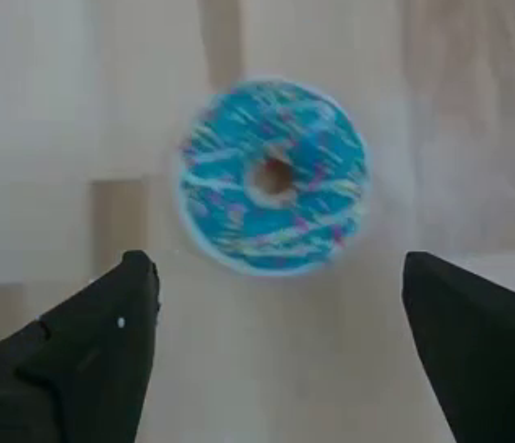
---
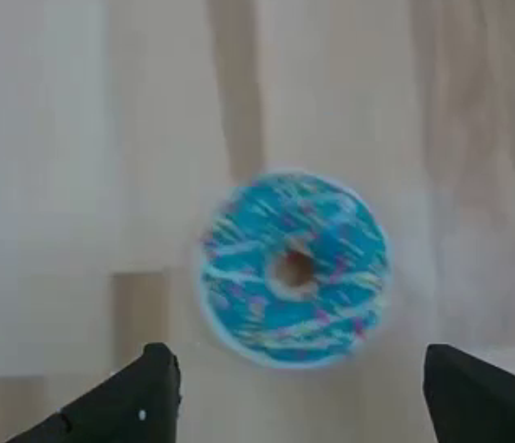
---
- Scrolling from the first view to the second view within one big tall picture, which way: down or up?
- Up.
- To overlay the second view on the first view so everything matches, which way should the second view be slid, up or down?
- Up.
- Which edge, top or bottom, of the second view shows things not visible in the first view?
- Top.
